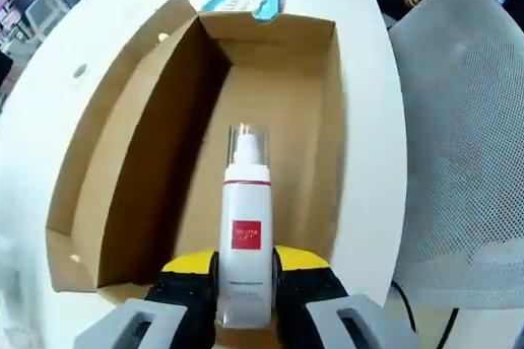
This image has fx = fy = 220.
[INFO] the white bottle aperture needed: 2.6 centimeters
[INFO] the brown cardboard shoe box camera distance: 16.5 centimeters
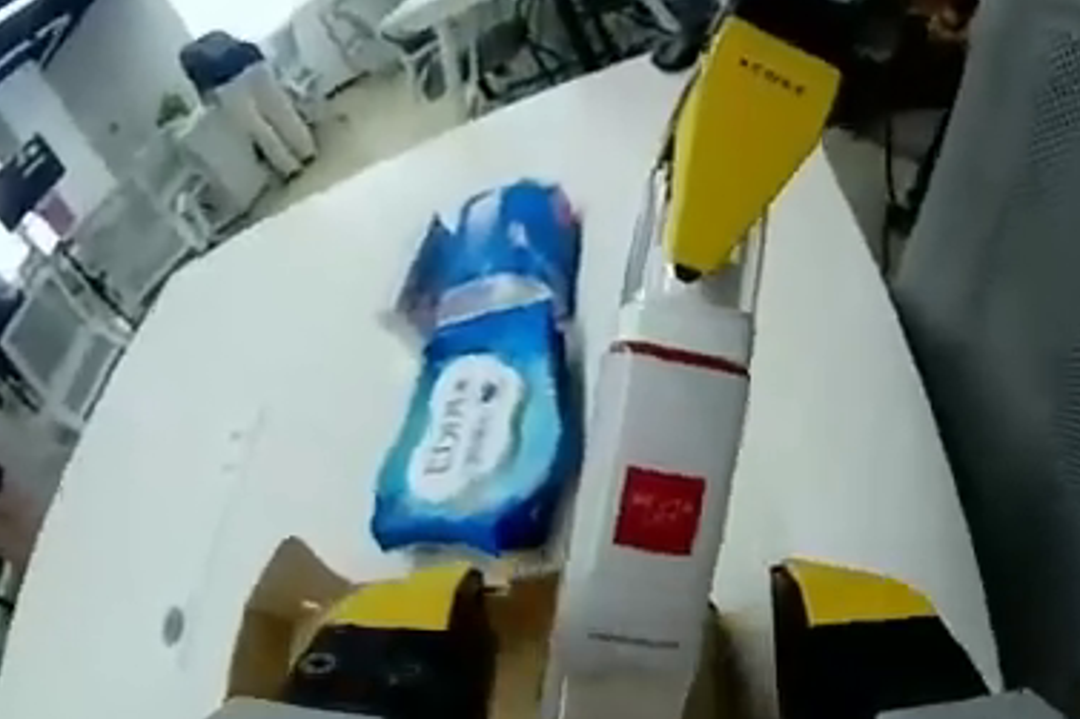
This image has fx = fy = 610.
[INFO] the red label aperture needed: 1.5 centimeters
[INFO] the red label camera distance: 10.5 centimeters
